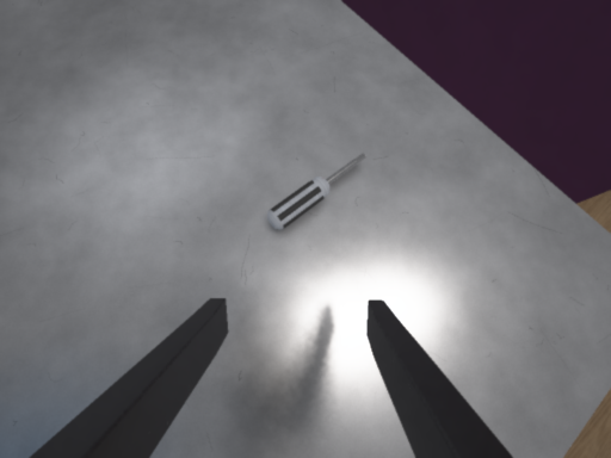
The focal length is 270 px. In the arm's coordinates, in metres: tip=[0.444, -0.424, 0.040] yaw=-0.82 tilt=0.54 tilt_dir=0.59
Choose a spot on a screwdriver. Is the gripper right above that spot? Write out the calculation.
Screwdriver: at (306, 197)
Spot straight below the gripper: (294, 317)
Offset right in the image ≈ 0.008 m
Offset up in the image ≈ 0.089 m
Image right, in the arm's axes = (cos(yaw), sin(yaw)) = (cos(-0.82), sin(-0.82)) = (0.682, -0.731)
Image up, in the arm's axes = (-sin(yaw), cos(yaw)) = (0.731, 0.682)
Move = offset right × image right + offset up × image up = 0.008 × (0.682, -0.731) + 0.089 × (0.731, 0.682) = (0.071, 0.055) m
Target = tip + move = (0.444, -0.424) + (0.071, 0.055) = (0.515, -0.369) m
Length of the move = √(0.071² + 0.055²) = 0.090 m
Lined up (within 0.02 m)? 0.090 ≥ 0.02, so no
